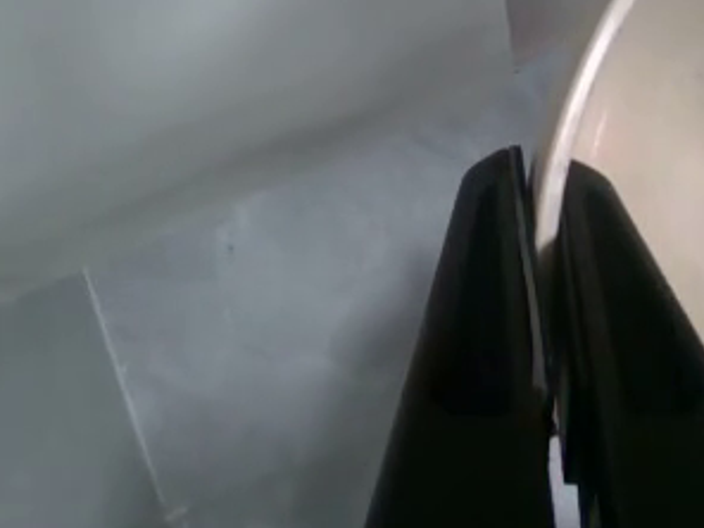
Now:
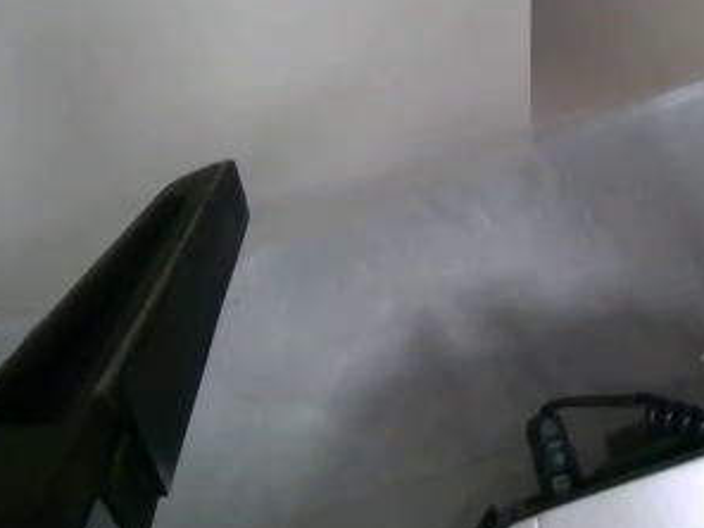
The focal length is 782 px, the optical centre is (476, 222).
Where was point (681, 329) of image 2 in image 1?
hidden
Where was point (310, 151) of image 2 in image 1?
[281, 92]
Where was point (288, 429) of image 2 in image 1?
[294, 376]
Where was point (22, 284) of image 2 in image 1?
[4, 251]
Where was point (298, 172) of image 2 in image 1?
[273, 116]
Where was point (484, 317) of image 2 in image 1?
hidden
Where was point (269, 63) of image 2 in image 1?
out of view
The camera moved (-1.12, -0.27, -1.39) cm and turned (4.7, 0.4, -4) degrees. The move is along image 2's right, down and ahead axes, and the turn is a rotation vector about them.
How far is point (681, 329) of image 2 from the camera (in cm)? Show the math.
In image 1: hidden, so can't triangulate
Depth by eye: about 71.2 cm
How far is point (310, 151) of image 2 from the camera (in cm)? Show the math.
In image 1: (281, 92)
Lens distortion: small
Without the rotation = (281, 92) rotated by (-4.7, -0.4, 4) degrees = (285, 144)
Disparity in x = 285 - 310 = -25 px
Pixels from centre = 285 - 476 = -191 px
Depth = (focal length * move right - pixels from centre * move ahead) / disparity = (782 * (-1.12) - (-191) * (-1.39)) / (-25) = (-875.84 - 265.49) / (-25) = -1141.33 / (-25) = 45.7 cm
